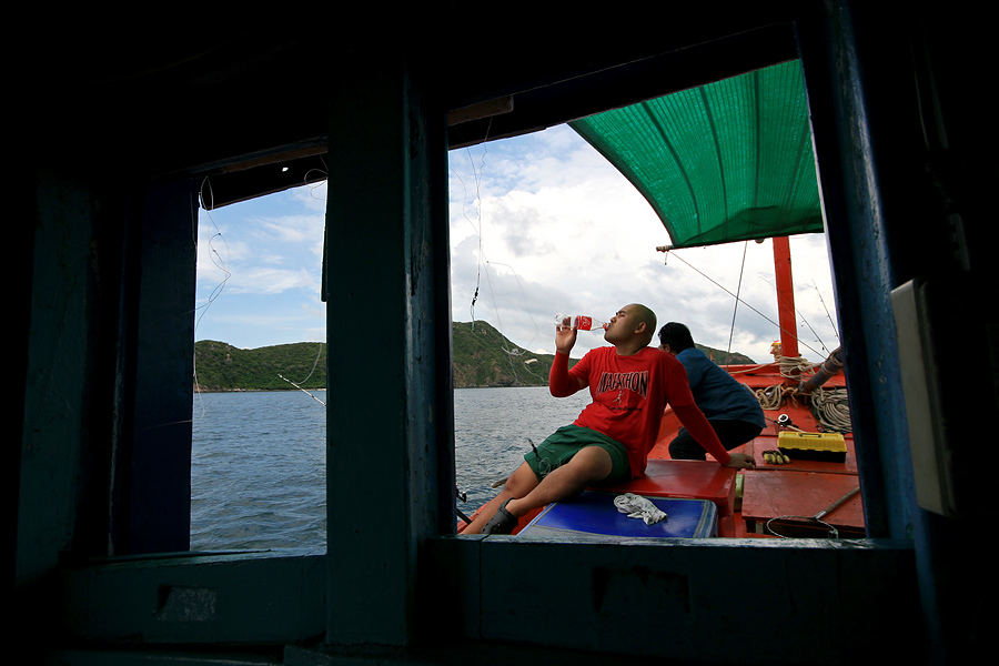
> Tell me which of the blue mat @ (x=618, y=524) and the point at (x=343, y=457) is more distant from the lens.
the blue mat @ (x=618, y=524)
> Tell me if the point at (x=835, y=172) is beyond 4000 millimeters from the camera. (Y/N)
N
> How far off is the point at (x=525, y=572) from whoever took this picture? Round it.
195 centimeters
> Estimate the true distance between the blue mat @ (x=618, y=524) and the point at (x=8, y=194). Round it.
308 centimeters
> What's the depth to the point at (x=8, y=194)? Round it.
245 centimeters
